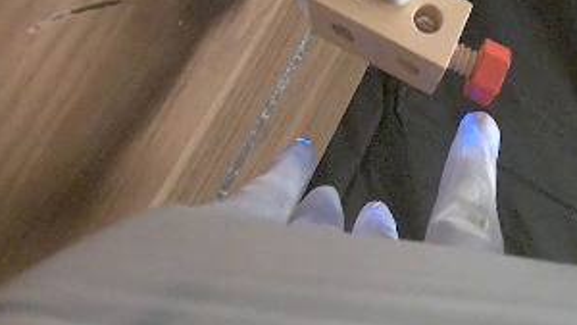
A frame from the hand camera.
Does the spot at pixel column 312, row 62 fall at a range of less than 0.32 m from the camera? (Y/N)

N

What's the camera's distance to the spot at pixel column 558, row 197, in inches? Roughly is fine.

22 in

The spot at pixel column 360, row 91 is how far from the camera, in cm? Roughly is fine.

65 cm

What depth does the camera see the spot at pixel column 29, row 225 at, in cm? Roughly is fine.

21 cm

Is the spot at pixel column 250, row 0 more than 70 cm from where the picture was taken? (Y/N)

N

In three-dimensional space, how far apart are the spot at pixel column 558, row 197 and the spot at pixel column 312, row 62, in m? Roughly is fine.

0.43 m

